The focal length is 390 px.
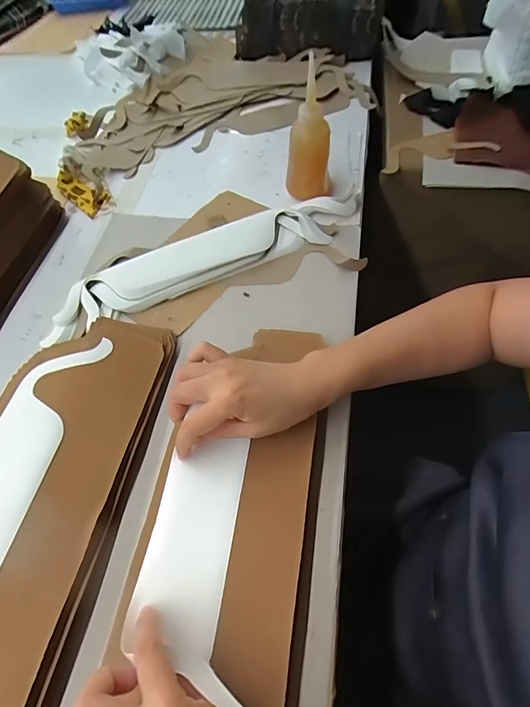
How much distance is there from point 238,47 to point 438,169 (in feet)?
1.610

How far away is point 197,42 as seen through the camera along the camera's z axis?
82.7 centimetres

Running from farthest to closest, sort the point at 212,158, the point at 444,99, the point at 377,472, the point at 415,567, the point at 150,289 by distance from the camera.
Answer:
the point at 444,99, the point at 212,158, the point at 377,472, the point at 150,289, the point at 415,567

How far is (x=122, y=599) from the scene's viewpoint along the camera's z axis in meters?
0.307

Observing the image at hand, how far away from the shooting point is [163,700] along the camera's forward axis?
0.231 m

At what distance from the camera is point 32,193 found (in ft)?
1.785

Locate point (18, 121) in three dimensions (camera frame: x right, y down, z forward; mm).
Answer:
(-520, -488, 831)

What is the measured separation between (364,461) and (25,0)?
136.6cm

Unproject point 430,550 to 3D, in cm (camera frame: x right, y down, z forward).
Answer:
(17.1, 20.4, 40.9)

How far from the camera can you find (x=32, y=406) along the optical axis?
0.380 metres

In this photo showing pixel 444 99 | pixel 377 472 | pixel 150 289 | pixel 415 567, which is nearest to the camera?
pixel 415 567

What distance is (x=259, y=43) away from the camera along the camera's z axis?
2.482 feet

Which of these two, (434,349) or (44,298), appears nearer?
(434,349)

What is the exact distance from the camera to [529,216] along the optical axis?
2.125 ft

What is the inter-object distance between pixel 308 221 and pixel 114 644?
1.562 ft

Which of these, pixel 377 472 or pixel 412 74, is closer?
pixel 377 472

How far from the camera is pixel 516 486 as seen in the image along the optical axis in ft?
0.944

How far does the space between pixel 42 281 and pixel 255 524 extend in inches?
16.96

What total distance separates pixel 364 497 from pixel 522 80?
0.763m

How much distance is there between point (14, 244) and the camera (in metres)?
0.518

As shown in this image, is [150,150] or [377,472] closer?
[377,472]

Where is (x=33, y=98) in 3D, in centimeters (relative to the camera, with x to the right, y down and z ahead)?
(-47.6, -52.5, 81.2)

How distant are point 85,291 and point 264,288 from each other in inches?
8.74
